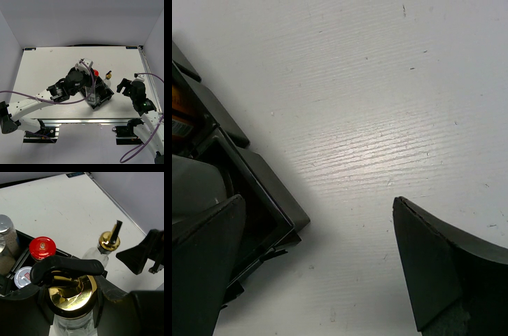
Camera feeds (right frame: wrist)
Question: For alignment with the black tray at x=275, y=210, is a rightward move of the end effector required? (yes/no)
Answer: no

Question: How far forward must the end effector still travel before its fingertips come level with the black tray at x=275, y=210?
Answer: 36 millimetres

